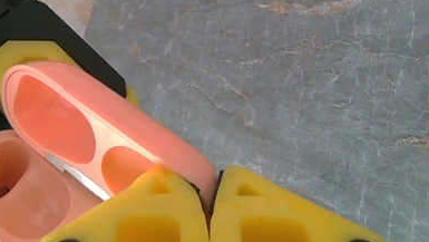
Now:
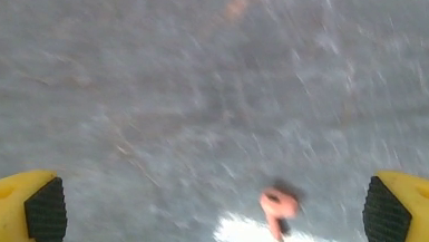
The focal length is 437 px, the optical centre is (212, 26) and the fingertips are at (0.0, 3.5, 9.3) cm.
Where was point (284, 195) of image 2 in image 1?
out of view
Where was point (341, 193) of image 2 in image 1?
out of view
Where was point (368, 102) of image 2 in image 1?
out of view
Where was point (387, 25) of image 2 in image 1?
out of view
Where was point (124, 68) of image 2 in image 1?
[294, 134]
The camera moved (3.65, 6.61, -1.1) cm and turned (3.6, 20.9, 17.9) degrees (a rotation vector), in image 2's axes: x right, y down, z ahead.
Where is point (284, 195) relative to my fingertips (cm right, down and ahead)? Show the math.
Match in image 1: out of view, so can't triangulate
Estimated depth ≈ 26.6 cm
Right of the camera = (x - centre x) * depth / focal length = (284 - 212) * 26.6 / 437 = 4.4 cm
Down from the camera = (y - centre y) * depth / focal length = (195 - 26) * 26.6 / 437 = 10.3 cm
From the fingertips = (right, down, depth) - fingertips = (4.4, 10.3, 26.6) - (0.0, 3.5, 9.3) = (4.4, 6.8, 17.3) cm
Is that point where the fingertips would close? no
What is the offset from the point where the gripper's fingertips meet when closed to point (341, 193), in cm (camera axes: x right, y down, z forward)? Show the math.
Match in image 1: out of view, so can't triangulate
Estimated depth ≈ 25.2 cm
Right of the camera = (x - centre x) * depth / focal length = (341 - 212) * 25.2 / 437 = 7.4 cm
Down from the camera = (y - centre y) * depth / focal length = (193 - 26) * 25.2 / 437 = 9.6 cm
From the fingertips = (right, down, depth) - fingertips = (7.4, 9.6, 25.2) - (0.0, 3.5, 9.3) = (7.4, 6.1, 15.9) cm
Is that point where the fingertips would close? no
